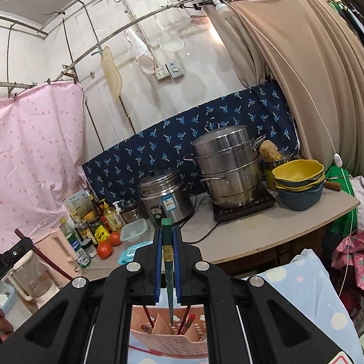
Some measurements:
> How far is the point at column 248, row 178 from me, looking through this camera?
26.7 in
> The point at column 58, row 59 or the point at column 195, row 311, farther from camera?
the point at column 58, row 59
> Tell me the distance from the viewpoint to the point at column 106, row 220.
39.7 in
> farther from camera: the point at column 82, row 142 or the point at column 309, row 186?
the point at column 82, row 142
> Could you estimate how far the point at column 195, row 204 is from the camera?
39.9 in
